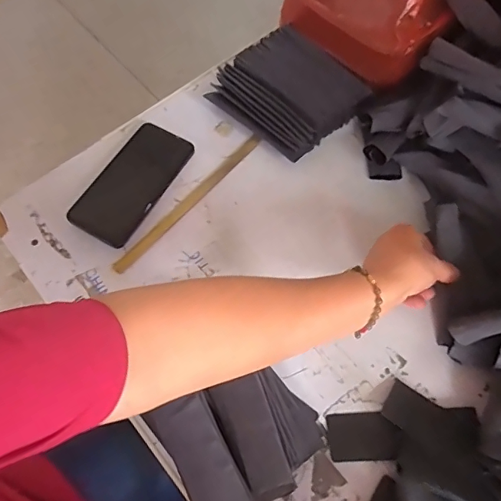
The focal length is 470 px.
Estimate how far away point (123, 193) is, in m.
0.56
